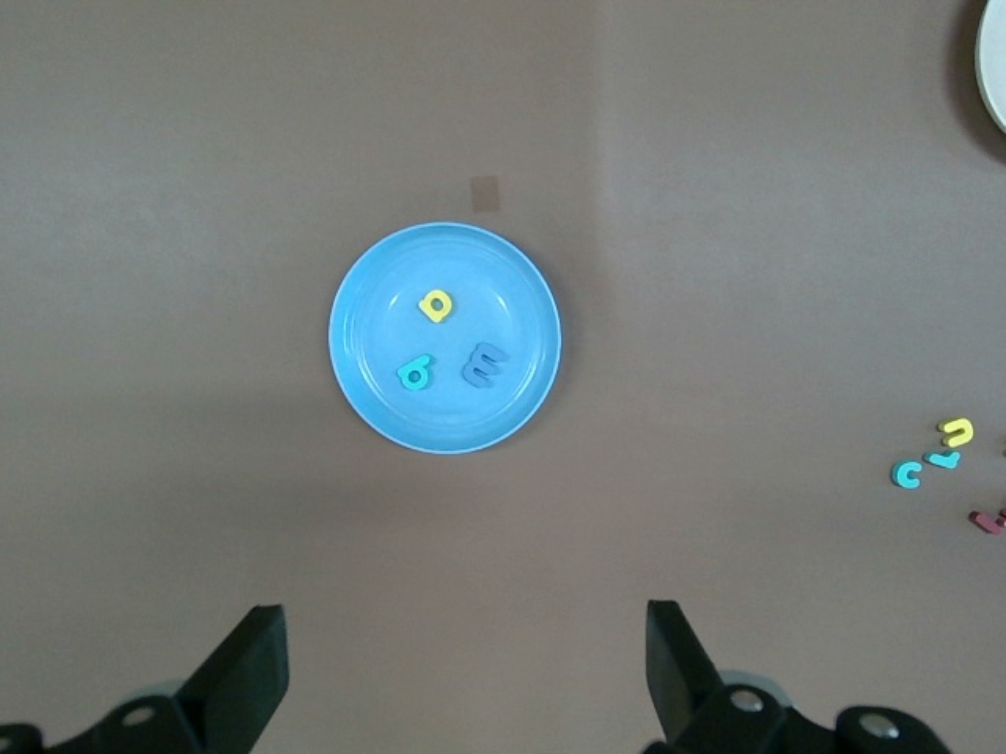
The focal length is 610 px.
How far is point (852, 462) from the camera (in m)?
0.56
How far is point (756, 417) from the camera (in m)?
0.55
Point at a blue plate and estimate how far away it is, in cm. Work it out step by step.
Location: (445, 333)
Opposite edges: (329, 338), (560, 338)
Apparent size = 560 - 329 = 231 px
Actual size ~ 19.8 cm
Distance from the camera = focal length * actual size / apparent size = 610 * 19.8 / 231 = 52.3 cm
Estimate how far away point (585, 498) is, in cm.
56.2
